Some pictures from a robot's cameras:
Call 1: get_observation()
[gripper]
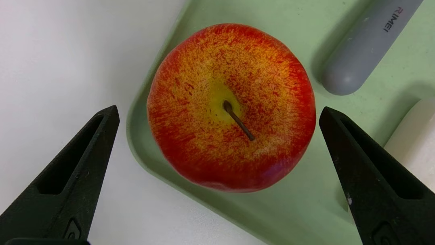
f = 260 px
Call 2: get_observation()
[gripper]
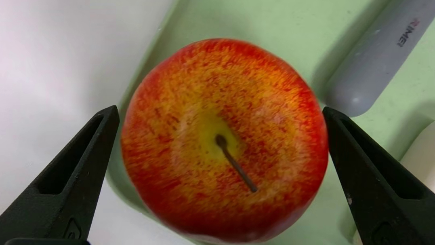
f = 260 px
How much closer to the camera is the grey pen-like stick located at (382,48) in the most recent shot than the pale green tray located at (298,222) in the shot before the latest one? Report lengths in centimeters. 5.4 cm
